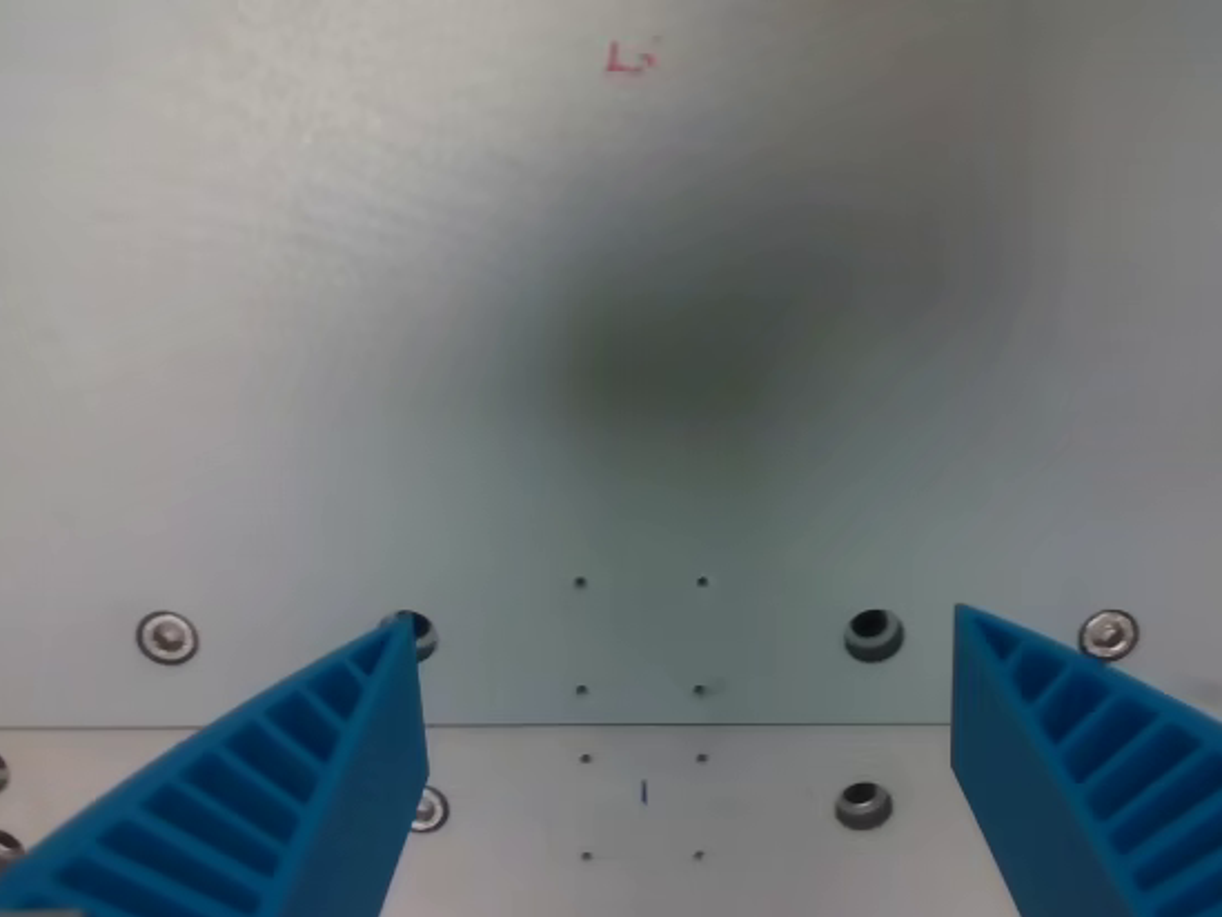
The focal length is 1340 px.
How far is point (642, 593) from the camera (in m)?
0.406
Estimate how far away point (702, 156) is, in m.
0.356
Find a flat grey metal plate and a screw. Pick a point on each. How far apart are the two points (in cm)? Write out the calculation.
Flat grey metal plate: at (688, 268), depth ≈ 36.8 cm
Screw: at (862, 804), depth ≈ 43.8 cm
Difference across the image ≈ 17.0 cm
Depth difference = 43.8 − 36.8 = 7.0 cm
Total distance = √(difference across the image² + depth difference²) = √(17.0² + 7.0²) = 18.4 cm
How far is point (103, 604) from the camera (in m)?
0.406
